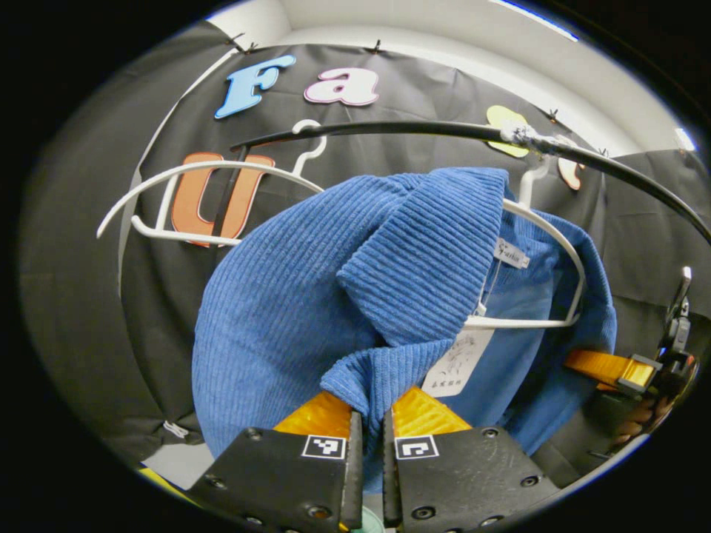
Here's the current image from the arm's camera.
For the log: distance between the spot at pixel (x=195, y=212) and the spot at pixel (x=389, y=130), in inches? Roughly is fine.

It's about 21 inches.

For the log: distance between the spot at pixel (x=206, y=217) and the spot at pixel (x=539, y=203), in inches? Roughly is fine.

It's about 36 inches.

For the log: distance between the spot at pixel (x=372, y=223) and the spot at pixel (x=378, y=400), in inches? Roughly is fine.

It's about 3 inches.

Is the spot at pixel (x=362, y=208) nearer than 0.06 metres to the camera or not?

no

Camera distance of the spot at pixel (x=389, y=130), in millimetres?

The camera is 180 millimetres from the spot at pixel (x=389, y=130).

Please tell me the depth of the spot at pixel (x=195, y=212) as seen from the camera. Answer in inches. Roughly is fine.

The spot at pixel (x=195, y=212) sits about 20 inches away.

